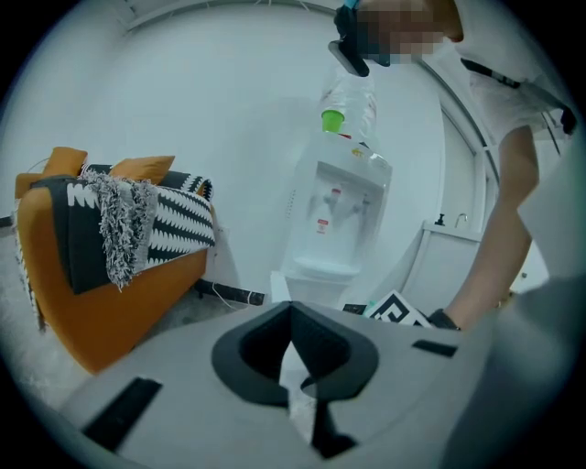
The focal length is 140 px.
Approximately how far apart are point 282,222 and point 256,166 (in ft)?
1.00

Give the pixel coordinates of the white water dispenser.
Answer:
(334,219)

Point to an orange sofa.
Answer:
[114, 318]

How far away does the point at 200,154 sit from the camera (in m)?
0.57

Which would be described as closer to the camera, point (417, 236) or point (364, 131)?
point (364, 131)

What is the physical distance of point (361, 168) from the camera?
0.37 m

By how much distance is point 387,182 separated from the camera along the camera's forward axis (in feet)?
1.29

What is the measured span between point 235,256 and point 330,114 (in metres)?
0.73

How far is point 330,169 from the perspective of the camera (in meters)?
0.37

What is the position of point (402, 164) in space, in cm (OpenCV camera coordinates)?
(73.0, -46.7, 71.3)

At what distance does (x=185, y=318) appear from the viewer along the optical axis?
0.51 metres

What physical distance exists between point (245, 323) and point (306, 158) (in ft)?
1.44

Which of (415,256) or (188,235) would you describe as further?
(415,256)

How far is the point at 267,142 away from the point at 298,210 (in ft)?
1.55

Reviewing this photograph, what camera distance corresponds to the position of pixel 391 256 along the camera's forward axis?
0.82 metres

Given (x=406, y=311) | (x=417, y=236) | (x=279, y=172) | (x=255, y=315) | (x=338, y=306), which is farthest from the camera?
(x=417, y=236)

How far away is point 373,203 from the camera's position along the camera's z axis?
1.384 ft

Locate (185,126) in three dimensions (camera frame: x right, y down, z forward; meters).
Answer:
(-0.583, -0.593, 0.527)

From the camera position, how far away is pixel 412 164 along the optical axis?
0.72 m
